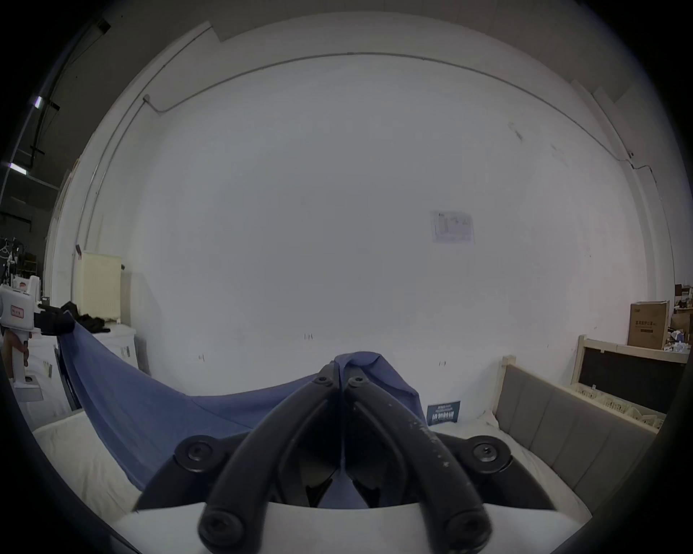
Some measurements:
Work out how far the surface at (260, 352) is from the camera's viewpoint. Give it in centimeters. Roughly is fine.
~88 centimeters
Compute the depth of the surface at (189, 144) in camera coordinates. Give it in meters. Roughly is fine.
~1.04 meters
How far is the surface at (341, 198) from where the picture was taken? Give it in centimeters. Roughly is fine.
~92 centimeters
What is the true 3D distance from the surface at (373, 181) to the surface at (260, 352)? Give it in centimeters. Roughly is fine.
~99 centimeters
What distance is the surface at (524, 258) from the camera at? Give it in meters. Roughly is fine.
~0.83 meters
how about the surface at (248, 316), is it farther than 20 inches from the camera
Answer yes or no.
yes
